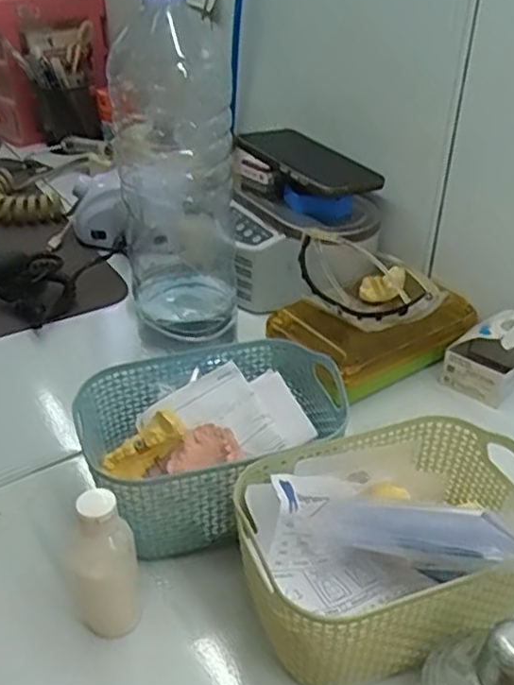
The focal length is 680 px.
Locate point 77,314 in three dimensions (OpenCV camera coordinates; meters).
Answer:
(-0.179, -0.028, 0.674)

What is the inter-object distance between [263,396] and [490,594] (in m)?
0.201

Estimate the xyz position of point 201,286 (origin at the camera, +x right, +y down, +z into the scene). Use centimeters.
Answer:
(-4.8, -4.9, 59.4)

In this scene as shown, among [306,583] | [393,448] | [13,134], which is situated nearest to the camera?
[306,583]

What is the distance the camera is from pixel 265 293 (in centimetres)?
67.0

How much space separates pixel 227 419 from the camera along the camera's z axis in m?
0.480

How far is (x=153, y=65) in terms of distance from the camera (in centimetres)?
48.0

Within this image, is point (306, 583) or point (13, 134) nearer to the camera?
point (306, 583)

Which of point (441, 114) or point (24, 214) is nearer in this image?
point (441, 114)

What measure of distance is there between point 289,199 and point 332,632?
0.450 metres

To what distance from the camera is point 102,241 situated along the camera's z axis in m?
0.788

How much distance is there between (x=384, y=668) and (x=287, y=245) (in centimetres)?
39.7

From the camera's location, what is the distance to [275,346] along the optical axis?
19.86 inches

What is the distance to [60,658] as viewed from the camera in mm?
479

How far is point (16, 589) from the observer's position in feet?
1.556

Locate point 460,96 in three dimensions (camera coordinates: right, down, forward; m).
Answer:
(0.169, -0.203, 0.567)

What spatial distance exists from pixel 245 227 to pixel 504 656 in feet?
1.484

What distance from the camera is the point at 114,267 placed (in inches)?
29.16

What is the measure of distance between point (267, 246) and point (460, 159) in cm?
18.7

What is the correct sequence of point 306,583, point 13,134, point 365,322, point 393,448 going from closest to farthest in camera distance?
1. point 306,583
2. point 393,448
3. point 365,322
4. point 13,134

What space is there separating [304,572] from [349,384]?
19.4 centimetres

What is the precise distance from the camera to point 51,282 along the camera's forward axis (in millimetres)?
705

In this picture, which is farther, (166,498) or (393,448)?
(393,448)
